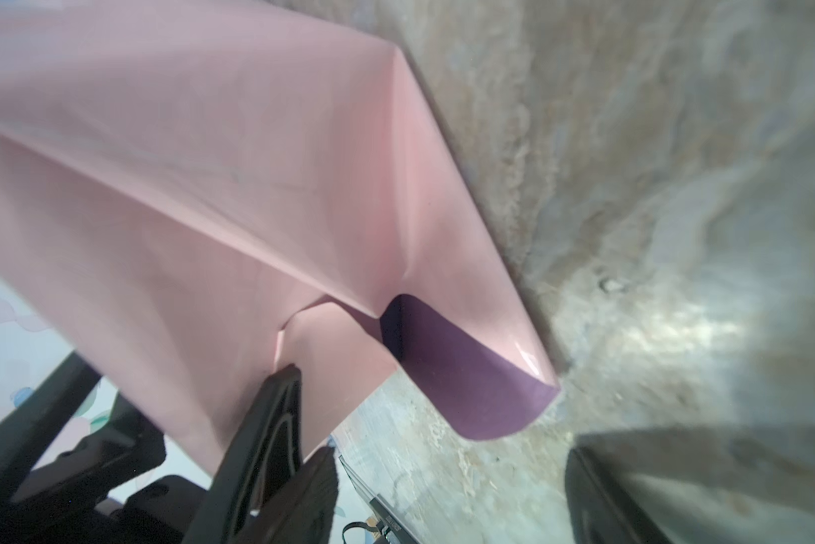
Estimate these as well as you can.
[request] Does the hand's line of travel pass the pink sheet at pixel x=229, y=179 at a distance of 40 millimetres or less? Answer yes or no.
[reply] no
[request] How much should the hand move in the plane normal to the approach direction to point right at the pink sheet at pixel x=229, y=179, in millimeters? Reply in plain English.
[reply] Shift 50 millimetres left and 72 millimetres up.
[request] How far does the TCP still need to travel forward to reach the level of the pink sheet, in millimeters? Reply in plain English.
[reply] 12 millimetres in the pointing direction.
